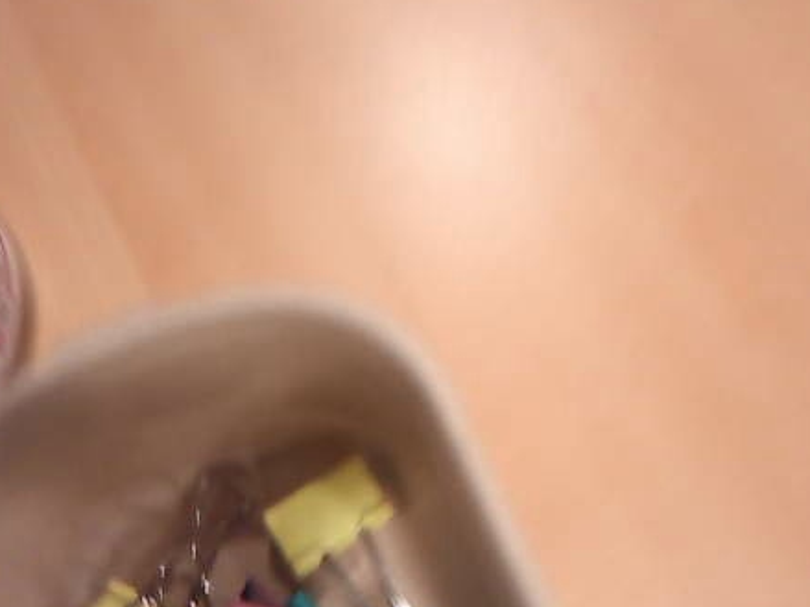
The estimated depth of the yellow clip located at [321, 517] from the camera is 18.9 cm.
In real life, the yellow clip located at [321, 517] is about 2.5 cm long.
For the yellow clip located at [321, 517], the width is 1.7 cm.
